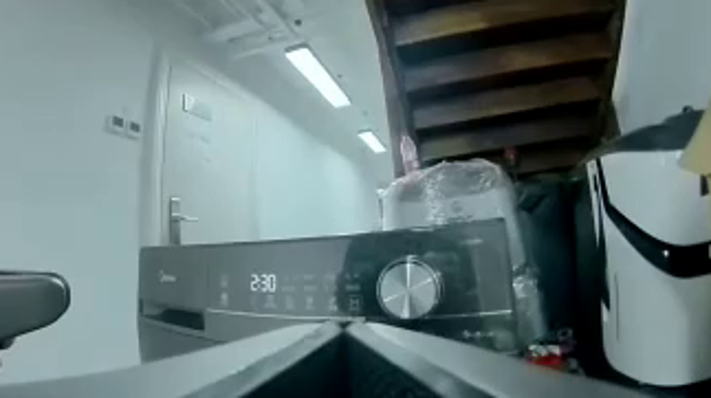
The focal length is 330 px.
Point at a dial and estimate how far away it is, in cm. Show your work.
Position in the image: (410, 286)
Endpoints: (387, 268), (431, 311)
Size in the image = √((431 − 387)² + (311 − 268)²) = 62 px
Real size ≈ 6.0 cm
Depth = focal length × real size / size in the image = 330 × 6.0 / 62 = 31.9 cm
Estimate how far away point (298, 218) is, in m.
3.22
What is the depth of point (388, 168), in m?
5.33
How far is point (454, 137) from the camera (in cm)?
208.2
